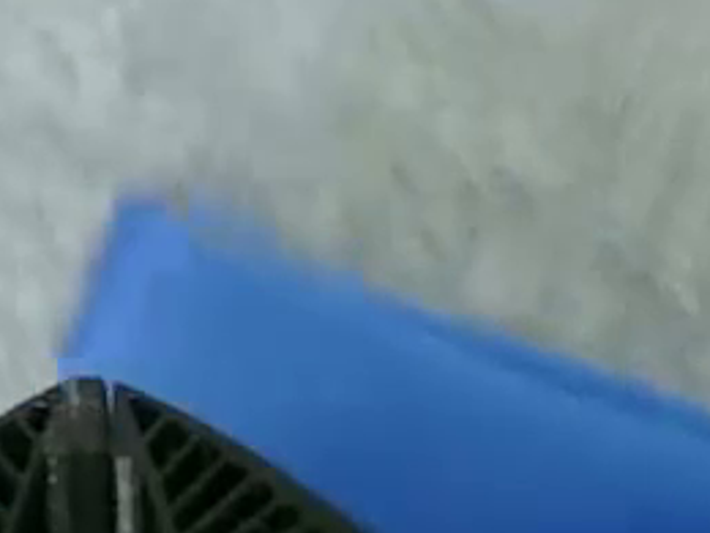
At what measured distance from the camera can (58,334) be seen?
0.18 meters

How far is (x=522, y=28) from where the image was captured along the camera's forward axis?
184mm

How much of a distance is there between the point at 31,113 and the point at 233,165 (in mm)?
31

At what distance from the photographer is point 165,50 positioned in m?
0.18

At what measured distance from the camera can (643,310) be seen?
0.640 ft

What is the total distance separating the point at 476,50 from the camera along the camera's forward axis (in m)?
0.18

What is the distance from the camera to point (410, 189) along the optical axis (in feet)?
0.62

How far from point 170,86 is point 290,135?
0.064 feet

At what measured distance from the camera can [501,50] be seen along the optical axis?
18.4 cm

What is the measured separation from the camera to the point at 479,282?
0.631ft

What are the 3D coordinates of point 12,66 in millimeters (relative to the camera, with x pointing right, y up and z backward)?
(-48, 28, -170)

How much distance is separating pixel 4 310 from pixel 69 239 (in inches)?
0.56

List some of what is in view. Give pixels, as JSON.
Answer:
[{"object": "blue shirt", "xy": [544, 504]}]

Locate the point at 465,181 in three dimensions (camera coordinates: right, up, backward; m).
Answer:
(0.016, 0.013, -0.189)

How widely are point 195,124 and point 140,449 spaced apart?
75 millimetres
